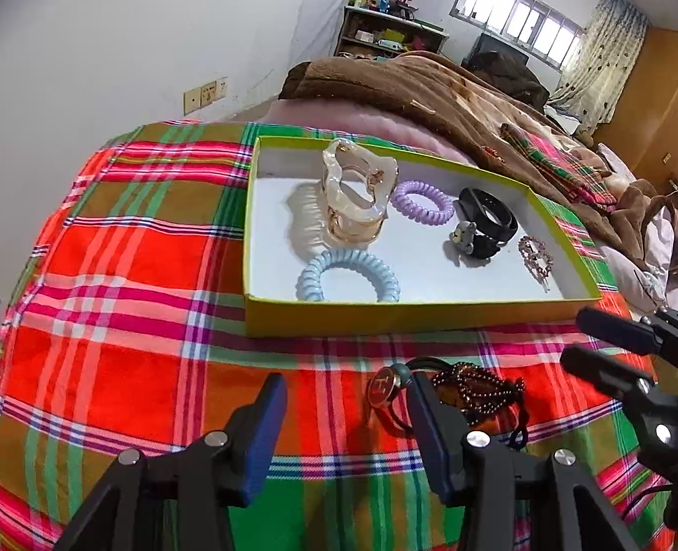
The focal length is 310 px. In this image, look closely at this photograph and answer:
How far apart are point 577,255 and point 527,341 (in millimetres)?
120

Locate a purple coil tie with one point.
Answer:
(422, 202)

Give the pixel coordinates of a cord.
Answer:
(381, 386)

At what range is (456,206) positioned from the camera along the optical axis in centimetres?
26.4

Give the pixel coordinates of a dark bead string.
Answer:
[479,391]

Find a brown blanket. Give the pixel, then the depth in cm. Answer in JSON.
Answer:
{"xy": [425, 87], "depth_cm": 50.4}

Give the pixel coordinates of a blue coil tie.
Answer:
[346,276]

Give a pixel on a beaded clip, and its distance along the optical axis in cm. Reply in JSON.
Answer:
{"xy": [537, 256], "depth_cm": 24.3}

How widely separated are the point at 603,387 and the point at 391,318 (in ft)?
0.38

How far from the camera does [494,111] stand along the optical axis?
2.488ft

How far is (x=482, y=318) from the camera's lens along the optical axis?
166 millimetres

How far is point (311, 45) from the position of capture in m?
1.49

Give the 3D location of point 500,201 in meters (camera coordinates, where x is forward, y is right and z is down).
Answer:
(0.269, 0.159, -0.076)

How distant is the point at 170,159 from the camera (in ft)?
0.73

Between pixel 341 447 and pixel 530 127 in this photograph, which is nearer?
pixel 341 447

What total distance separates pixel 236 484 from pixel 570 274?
0.30 metres

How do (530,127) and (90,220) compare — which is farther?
(530,127)

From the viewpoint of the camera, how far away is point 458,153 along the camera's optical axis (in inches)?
16.62

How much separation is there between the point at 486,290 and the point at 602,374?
0.360 ft

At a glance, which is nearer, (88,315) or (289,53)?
(88,315)

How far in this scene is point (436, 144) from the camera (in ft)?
1.36

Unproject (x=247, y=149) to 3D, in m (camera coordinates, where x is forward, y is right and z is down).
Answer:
(0.252, -0.082, -0.114)

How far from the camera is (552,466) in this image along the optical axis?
56 millimetres
